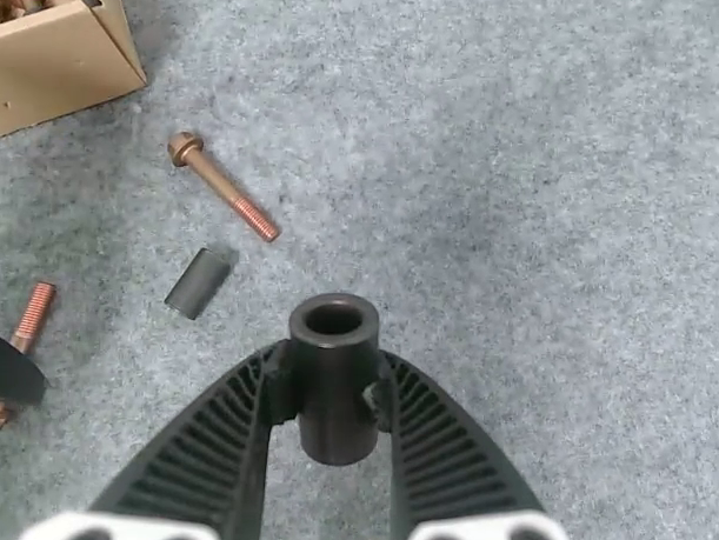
The distance from the camera to the spot at pixel x=95, y=54 is 0.27 metres.
Relative to the camera, the spot at pixel x=404, y=130 is deeper than the spot at pixel x=280, y=495 by 0.04 metres.
From where the picture was taken, the spot at pixel x=339, y=200 is about 0.29 metres away.
As the crow flies, the spot at pixel x=404, y=130 to the spot at pixel x=339, y=200 is 0.06 metres.
In camera coordinates, the spot at pixel x=32, y=255 has a depth of 0.29 metres.
